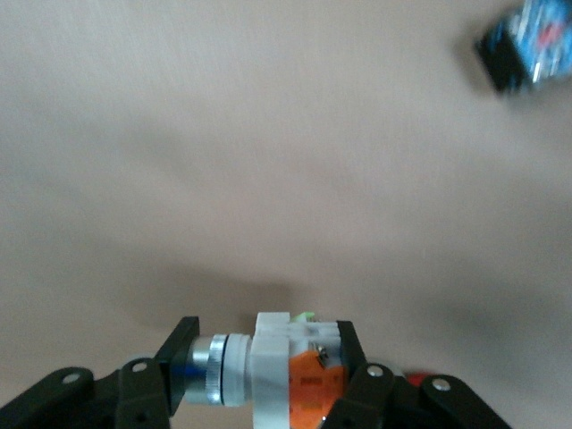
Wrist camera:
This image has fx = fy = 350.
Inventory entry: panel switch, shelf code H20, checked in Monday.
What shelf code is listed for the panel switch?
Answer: H20
Is the grey orange-block button located at (286,375) nearer to the camera than point (495,233), or the other way round?
Answer: the grey orange-block button located at (286,375)
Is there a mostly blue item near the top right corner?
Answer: Yes, there is.
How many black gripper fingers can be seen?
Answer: There are two black gripper fingers.
I'd like the distance from the camera to point (91,101). (in mm) A rough figure will do.
Answer: 172 mm
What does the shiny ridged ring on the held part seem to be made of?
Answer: Metal
